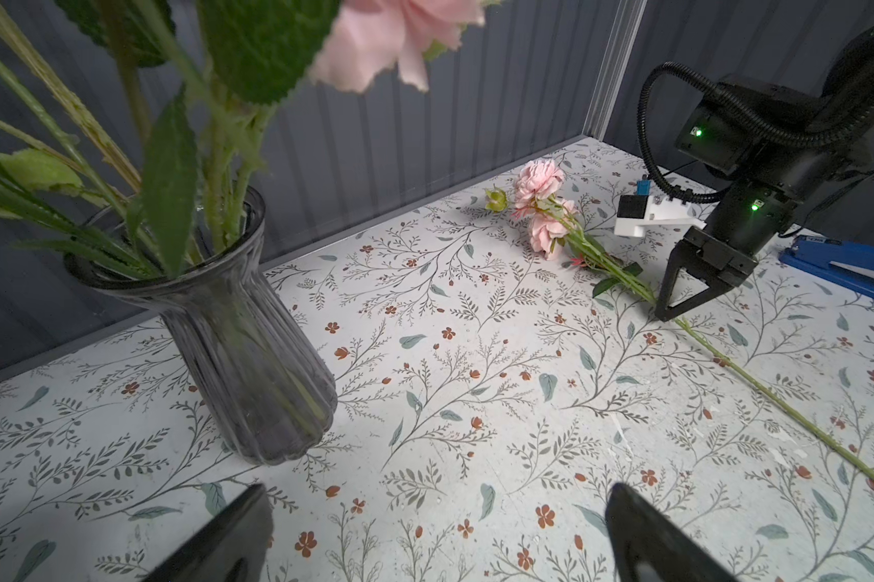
Query: You're looking through the wrist camera. How would you move to aim straight at the pink flower seen at column 540, row 177? Measure in centimeters. Answer in a sentence.
Result: To aim the arm at the pink flower seen at column 540, row 177, jog it 14.1 centimeters right and 2.3 centimeters up.
Query: Is the target, the vase, left or right of where the fingers are? Answer in a sentence.
Result: To bring the tool in line with the vase, nudge it left.
Query: how far is the vase in front of gripper along the direction its pointing
Measure in centimeters. Answer in a sentence.
Result: Moving straight along its axis, the tool tip reaches the level of the vase after 13.6 centimeters.
Query: How much approach distance remains between the fingertips and the pink flower seen at column 540, row 177? Measure in centimeters. Answer in a sentence.
Result: Along where the gripper points, the separation between its tips and the pink flower seen at column 540, row 177 is 42.6 centimeters.
